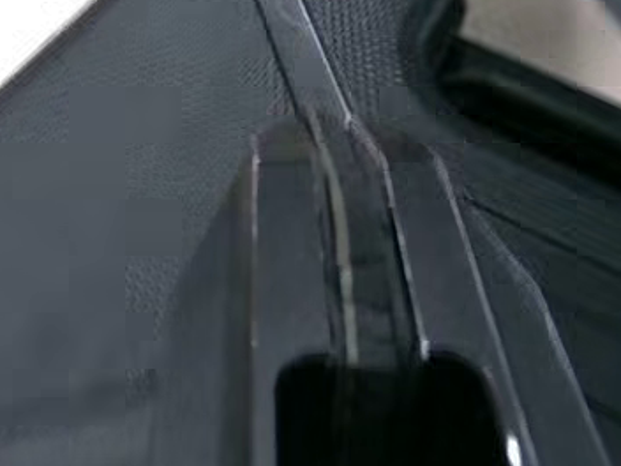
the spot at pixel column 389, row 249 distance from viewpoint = 6 centimetres
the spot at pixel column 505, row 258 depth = 7 centimetres
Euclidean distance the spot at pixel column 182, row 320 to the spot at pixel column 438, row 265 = 2 centimetres
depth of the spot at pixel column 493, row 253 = 7 centimetres
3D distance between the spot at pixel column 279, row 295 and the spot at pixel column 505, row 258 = 2 centimetres
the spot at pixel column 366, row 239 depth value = 6 centimetres
